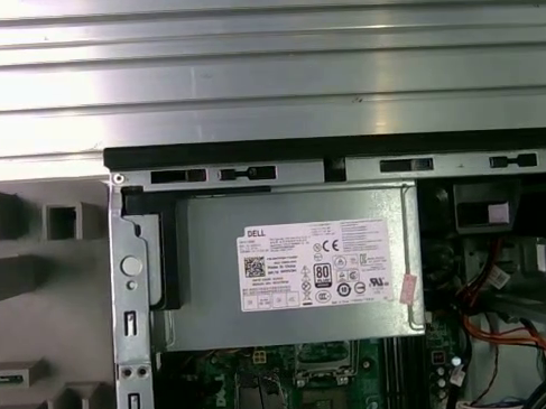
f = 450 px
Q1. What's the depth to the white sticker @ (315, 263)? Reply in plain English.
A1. The distance from the camera to the white sticker @ (315, 263) is 223 mm.

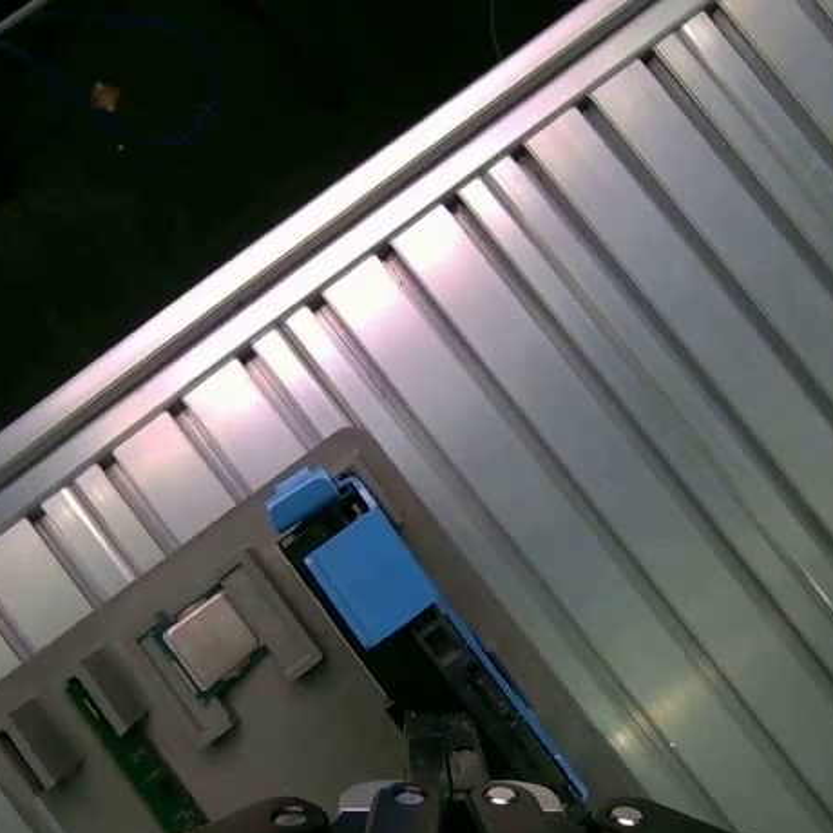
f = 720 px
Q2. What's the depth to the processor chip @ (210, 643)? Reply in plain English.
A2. The distance from the camera to the processor chip @ (210, 643) is 301 mm.

